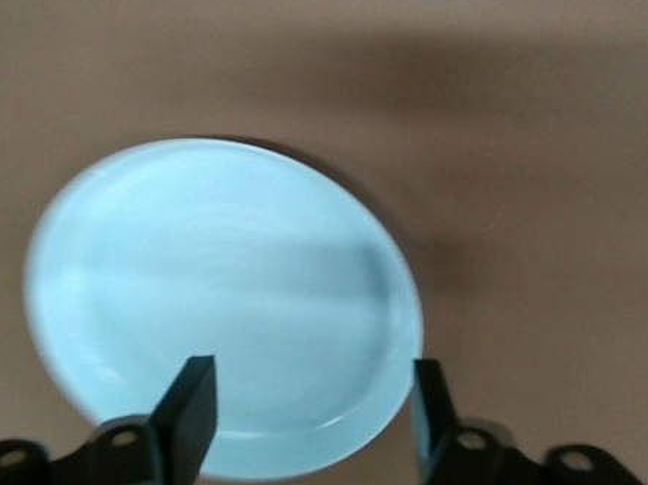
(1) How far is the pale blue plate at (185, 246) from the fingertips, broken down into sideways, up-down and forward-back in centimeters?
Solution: 6.9 cm to the left, 1.6 cm up, 11.3 cm forward.
